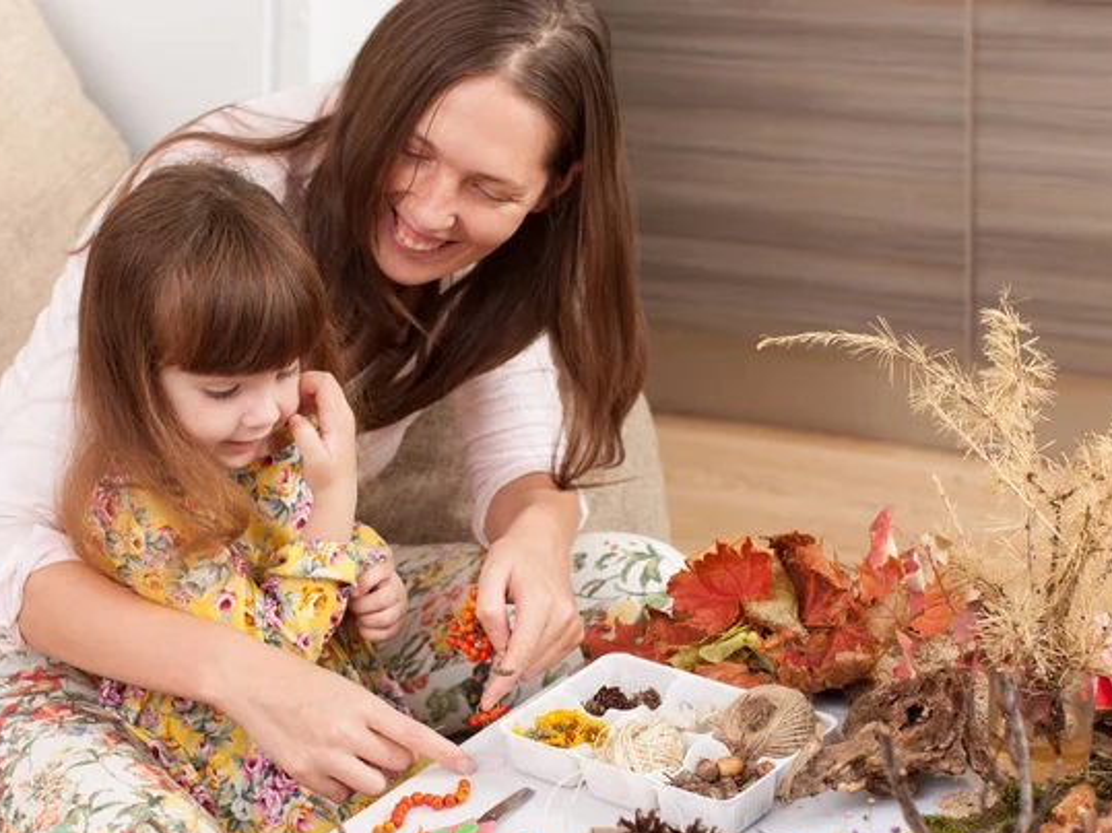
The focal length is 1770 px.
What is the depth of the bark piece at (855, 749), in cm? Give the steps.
Edge pixels: (796, 760), (973, 720)
Physical size ~ 13.1 cm
Apparent size = sqrt((973 - 796)**2 + (760 - 720)**2) = 181 px
Depth = focal length * physical size / apparent size = 1770 * 13.1 / 181 = 128.1 cm
